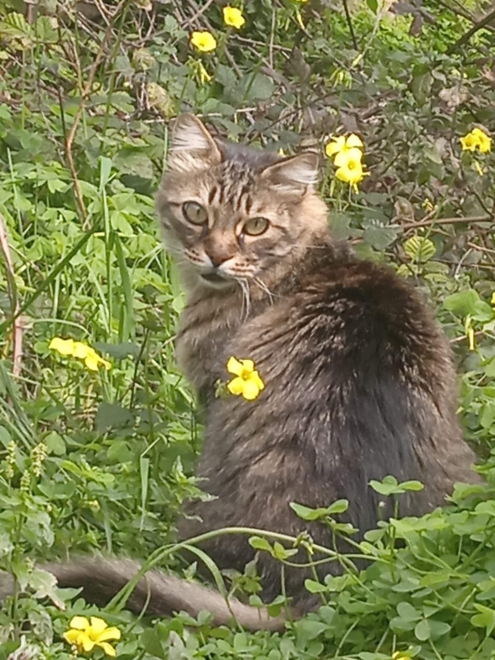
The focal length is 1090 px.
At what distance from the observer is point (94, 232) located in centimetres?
320

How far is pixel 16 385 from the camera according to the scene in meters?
3.16

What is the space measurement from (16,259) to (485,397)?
1.74 m

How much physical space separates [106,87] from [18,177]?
791 millimetres

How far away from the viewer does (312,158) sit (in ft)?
10.3

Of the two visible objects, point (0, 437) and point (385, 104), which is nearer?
point (0, 437)

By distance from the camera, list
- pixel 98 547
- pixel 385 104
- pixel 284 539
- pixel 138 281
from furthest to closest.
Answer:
1. pixel 385 104
2. pixel 138 281
3. pixel 98 547
4. pixel 284 539

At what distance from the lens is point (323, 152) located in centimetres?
416

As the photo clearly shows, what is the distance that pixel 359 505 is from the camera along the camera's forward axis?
2.51 m

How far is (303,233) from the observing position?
126 inches

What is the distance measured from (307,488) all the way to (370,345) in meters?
0.40

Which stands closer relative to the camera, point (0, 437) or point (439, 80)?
point (0, 437)

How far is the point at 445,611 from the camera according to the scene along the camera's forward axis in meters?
2.05

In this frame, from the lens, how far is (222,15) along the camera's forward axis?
4652 mm

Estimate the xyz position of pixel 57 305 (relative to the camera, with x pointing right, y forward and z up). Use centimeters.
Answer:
(-64, 366, 8)

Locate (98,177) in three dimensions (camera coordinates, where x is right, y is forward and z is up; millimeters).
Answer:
(-583, 4277, 600)

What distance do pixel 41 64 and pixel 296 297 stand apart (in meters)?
2.27

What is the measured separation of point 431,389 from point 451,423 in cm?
13

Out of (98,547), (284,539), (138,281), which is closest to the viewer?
(284,539)

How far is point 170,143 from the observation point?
13.3 feet

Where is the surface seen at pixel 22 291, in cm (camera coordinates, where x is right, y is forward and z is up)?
(-75, 365, 13)

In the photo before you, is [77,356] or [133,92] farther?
[133,92]

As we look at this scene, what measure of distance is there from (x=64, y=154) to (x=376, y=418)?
6.73 ft
